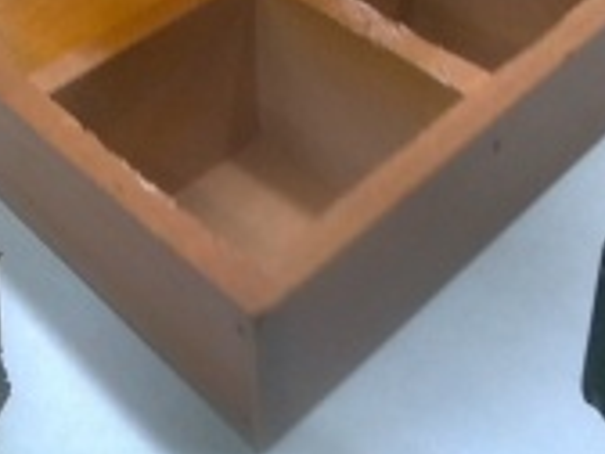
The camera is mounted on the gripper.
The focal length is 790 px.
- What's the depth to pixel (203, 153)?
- 0.188 meters
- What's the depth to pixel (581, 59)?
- 0.154 meters
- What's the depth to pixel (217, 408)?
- 0.153 meters
